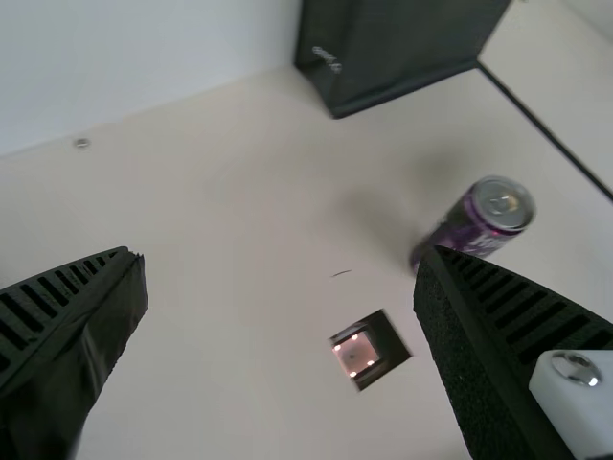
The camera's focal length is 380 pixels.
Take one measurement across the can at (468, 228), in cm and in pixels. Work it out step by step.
Real size ≈ 5.8 cm
Edge pixels: (453, 206), (488, 255)
Size in the image = √((488 - 453)² + (255 - 206)²) = 60 px
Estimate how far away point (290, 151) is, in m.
0.500
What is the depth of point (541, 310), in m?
0.082
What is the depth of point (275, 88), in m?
0.547
